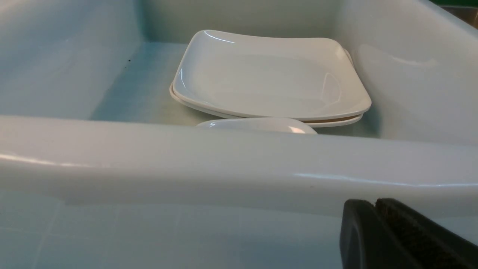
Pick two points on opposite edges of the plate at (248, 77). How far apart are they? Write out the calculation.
Actual span ≈ 23.6 cm
Edges: (178, 70), (361, 83)
Span in the image = √((361 − 178)² + (83 − 70)²) = 183 px
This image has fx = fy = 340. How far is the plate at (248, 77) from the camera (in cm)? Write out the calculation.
Distance = focal length × actual span / span in the image = 340 × 23.6 / 183 = 43.8 cm
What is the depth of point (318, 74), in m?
0.475
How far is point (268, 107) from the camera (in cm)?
40.1
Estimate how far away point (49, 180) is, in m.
0.131
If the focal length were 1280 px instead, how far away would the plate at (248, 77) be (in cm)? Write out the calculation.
Distance = focal length × actual span / span in the image = 1280 × 23.6 / 183 = 165.1 cm
